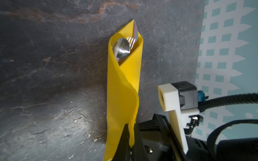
* **the spoon bowl @ column 121, row 48 or the spot at pixel column 140, row 101 farther away:** the spot at pixel column 140, row 101
* **range to the spot at pixel column 88, row 96:** 13.0 centimeters
* **d(the spoon bowl @ column 121, row 48, the spot at pixel column 195, row 16):** 41.4 centimeters
* **nearest pick (the spot at pixel column 172, row 28, the spot at pixel column 31, row 38):** the spot at pixel column 31, row 38
* **depth of the spot at pixel column 46, row 111:** 10.2 centimeters
* **the spot at pixel column 195, row 16 camera distance:** 37.1 centimeters
